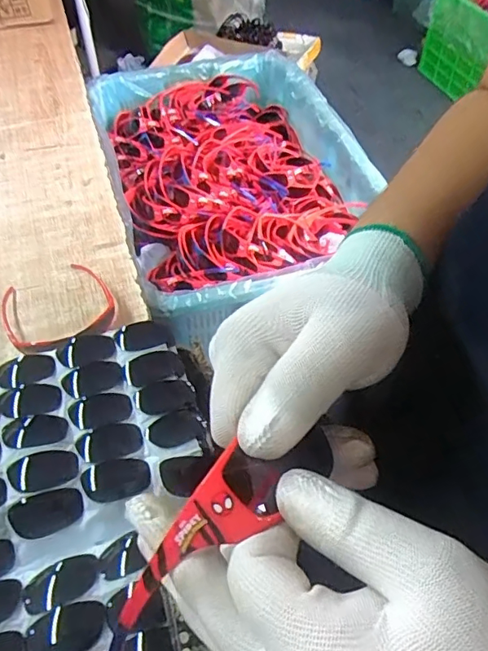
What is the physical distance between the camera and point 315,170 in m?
0.948

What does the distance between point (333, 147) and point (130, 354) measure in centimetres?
71.8

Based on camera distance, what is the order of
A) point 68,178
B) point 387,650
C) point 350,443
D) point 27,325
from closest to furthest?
point 387,650
point 350,443
point 27,325
point 68,178

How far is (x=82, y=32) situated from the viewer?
7.821 feet

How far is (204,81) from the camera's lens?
1.220 meters

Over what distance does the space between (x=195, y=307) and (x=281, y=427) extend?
55.9cm

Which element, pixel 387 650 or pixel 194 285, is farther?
pixel 194 285

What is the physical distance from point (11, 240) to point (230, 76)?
722 millimetres

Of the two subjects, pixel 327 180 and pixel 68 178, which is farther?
pixel 327 180

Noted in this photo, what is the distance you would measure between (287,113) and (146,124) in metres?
0.350

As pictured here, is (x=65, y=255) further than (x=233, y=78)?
No

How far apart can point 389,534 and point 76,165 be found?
0.839 metres

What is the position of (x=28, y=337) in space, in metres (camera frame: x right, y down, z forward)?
(-0.269, 0.015, 0.653)

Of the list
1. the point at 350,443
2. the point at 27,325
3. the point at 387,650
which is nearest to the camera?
the point at 387,650

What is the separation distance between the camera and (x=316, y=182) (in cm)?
96.6

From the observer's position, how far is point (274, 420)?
19.6cm

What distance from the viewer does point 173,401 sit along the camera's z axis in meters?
0.513

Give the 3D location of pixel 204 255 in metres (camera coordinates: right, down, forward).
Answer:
(-0.065, -0.114, 0.846)

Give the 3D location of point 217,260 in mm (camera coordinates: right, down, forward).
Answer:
(-43, -103, 825)

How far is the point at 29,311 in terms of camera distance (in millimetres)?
671

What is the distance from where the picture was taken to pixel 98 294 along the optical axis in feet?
2.279

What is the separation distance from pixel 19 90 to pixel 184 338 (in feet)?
2.012

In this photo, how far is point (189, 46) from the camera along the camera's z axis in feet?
6.127
